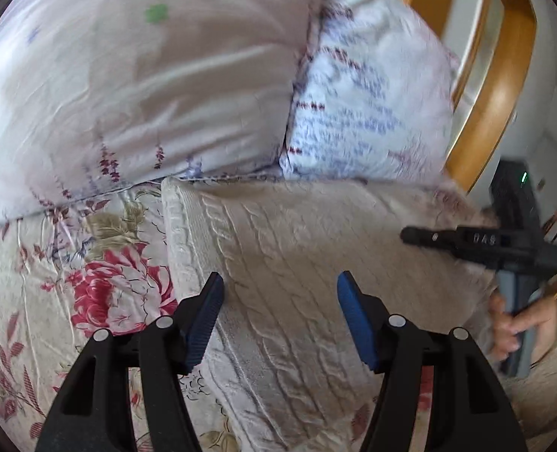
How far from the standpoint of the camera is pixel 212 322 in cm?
9.6

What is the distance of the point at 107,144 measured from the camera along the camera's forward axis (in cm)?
16.5

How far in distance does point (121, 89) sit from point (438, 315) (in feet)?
1.116

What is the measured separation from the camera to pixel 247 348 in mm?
111

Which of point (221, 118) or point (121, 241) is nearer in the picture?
point (121, 241)

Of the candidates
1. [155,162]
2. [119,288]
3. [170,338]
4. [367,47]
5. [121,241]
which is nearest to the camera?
[170,338]

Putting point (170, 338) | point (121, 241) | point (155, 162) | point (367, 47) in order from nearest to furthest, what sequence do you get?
point (170, 338) < point (121, 241) < point (155, 162) < point (367, 47)

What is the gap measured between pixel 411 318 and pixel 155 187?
0.294 m

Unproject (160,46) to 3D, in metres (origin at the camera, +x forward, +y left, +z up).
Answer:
(0.137, 0.104, 0.156)

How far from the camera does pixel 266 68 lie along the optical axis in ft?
0.731

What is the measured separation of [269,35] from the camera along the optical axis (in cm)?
19.6

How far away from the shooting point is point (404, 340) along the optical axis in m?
0.063

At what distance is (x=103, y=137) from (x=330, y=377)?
261 millimetres

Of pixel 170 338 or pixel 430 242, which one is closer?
pixel 170 338

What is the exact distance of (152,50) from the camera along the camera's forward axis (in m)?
0.135

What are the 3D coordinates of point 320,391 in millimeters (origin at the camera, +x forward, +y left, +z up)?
(107, -24, -95)

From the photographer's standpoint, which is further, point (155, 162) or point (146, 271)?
point (155, 162)

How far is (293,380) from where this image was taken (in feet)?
0.349

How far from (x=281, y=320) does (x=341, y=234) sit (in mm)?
95

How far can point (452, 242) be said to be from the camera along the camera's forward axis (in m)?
0.171

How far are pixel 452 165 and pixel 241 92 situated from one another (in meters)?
1.764

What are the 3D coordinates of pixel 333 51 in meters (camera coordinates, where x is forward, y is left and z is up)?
(0.241, -0.073, 0.235)

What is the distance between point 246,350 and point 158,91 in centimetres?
21.4
